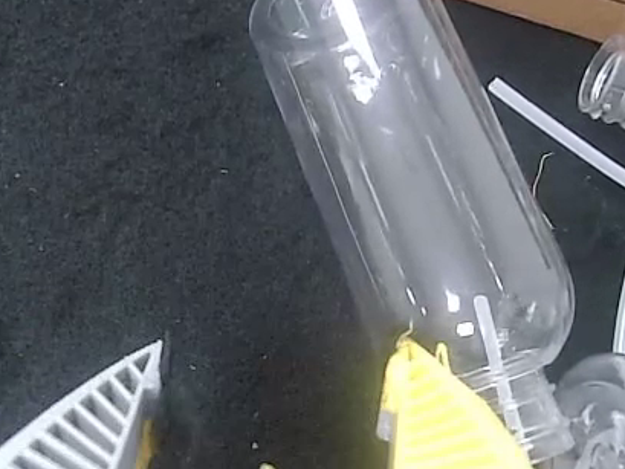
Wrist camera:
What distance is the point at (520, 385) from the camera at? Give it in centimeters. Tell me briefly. From the lens, the point at (520, 385) is about 12.8 cm away.
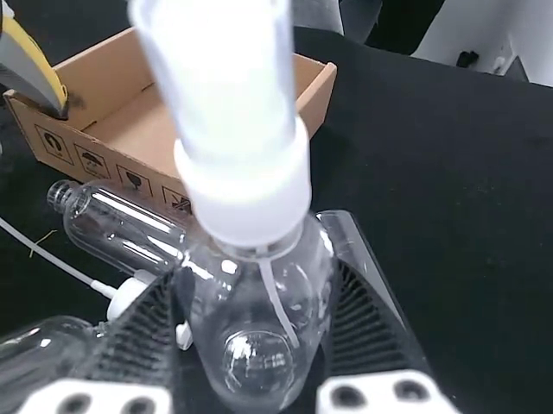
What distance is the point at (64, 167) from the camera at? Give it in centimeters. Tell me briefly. From the lens, the point at (64, 167) is about 24.4 cm away.
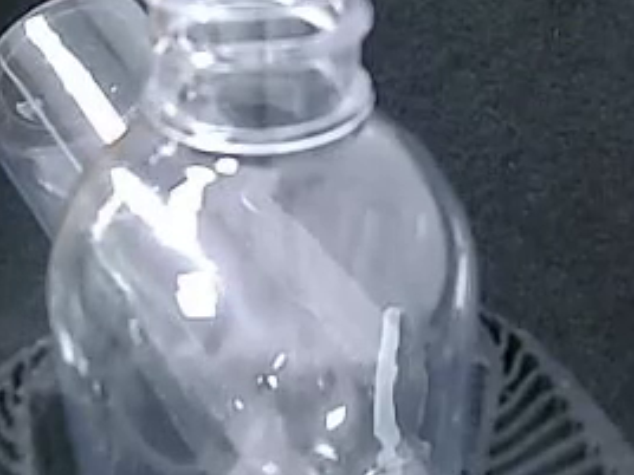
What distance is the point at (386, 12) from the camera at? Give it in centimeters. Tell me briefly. From the lens, the point at (386, 12) is about 22.2 cm away.
